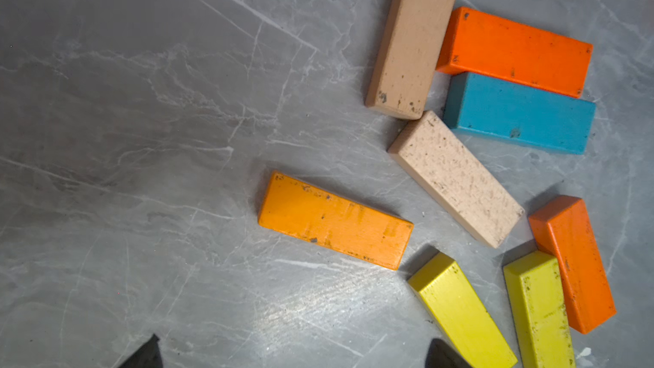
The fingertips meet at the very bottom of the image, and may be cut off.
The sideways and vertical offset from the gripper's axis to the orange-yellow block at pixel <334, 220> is 0.8 in to the right and 0.2 in up.
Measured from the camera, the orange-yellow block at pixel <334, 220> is 6.2 in away.
